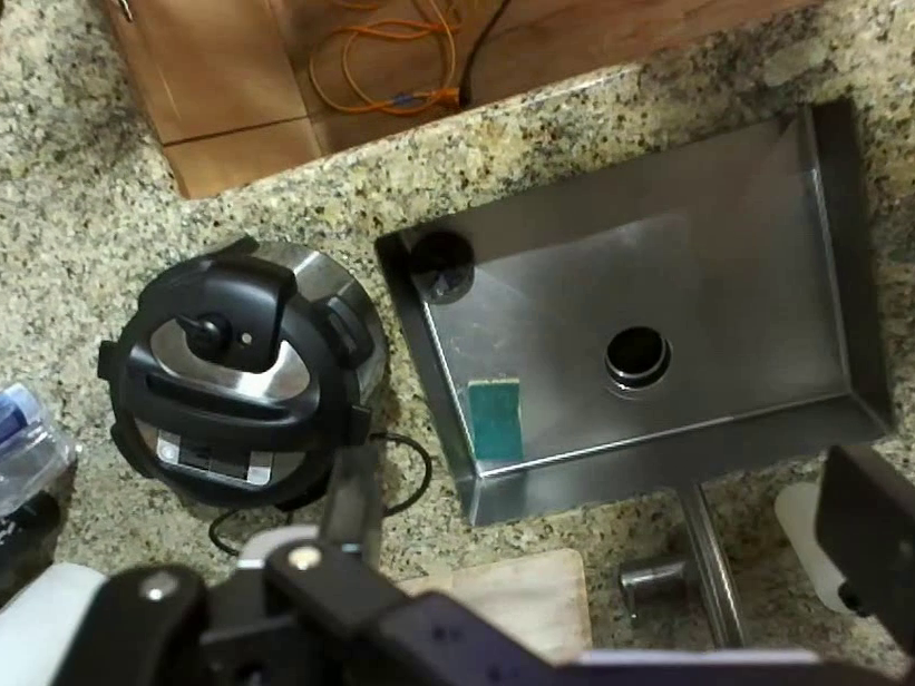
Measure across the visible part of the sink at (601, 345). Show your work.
Actual size ≈ 54.0 cm
Edges: (426, 398), (871, 264)
Apparent size = √((871 − 426)² + (398 − 264)²) = 465 px
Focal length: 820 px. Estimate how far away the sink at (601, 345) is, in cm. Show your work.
Depth = focal length × actual size / apparent size = 820 × 54.0 / 465 = 95.2 cm
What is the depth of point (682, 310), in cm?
107.5
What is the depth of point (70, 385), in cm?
101.0
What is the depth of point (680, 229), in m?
1.03
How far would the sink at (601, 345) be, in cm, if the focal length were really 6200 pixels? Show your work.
Depth = focal length × actual size / apparent size = 6200 × 54.0 / 465 = 720.0 cm
